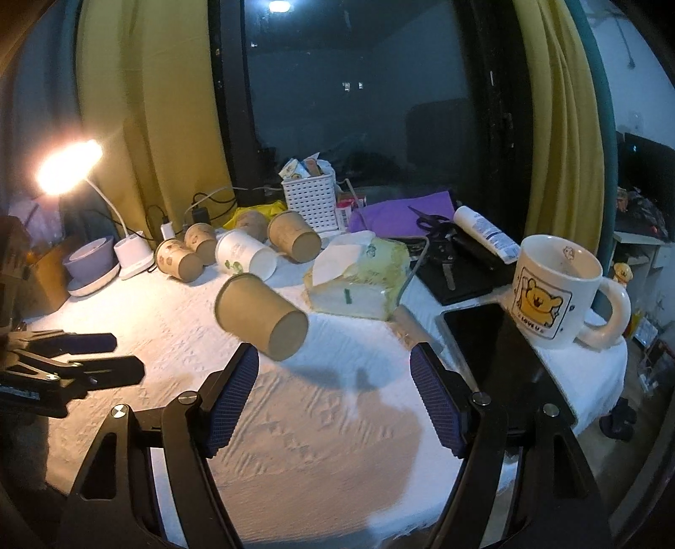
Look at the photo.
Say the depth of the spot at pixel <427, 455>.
5.5 inches or so.
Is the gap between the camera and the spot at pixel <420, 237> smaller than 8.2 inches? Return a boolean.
false
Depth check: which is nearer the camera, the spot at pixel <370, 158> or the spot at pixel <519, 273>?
Pretty sure it's the spot at pixel <519, 273>.
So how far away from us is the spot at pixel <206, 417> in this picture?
Around 2.6 inches.
